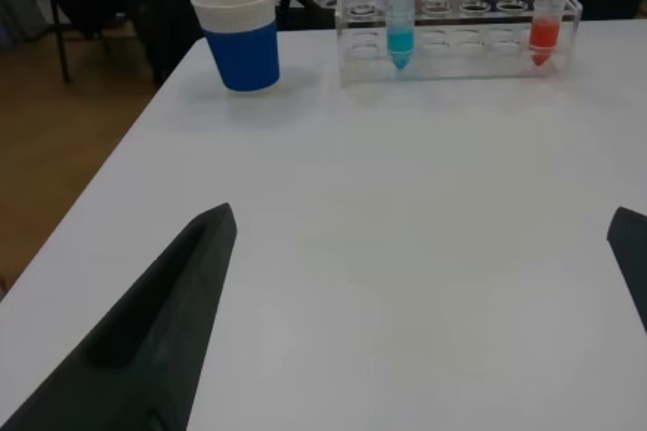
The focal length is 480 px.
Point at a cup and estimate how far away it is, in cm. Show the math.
Position in the image: (240, 36)
Endpoints: (207, 39), (274, 35)
Apparent size = sqrt((274 - 207)**2 + (39 - 35)**2) = 67 px
Physical size ~ 6.3 cm
Distance from the camera = focal length * physical size / apparent size = 480 * 6.3 / 67 = 45.1 cm
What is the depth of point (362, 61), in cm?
52.0
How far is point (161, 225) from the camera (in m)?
0.346
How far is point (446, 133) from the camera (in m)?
0.424
